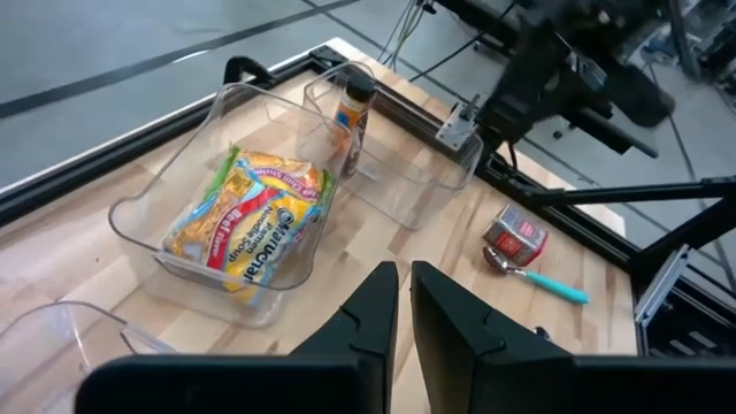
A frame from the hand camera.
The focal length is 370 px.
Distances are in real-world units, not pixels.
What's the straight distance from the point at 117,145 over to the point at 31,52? 181.4 cm.
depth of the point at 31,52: 164.2 cm.
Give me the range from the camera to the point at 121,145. 44.5 cm.
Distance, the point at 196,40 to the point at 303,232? 217.9 cm.
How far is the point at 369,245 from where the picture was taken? 50.2 cm.
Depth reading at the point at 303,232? 41.5 cm.
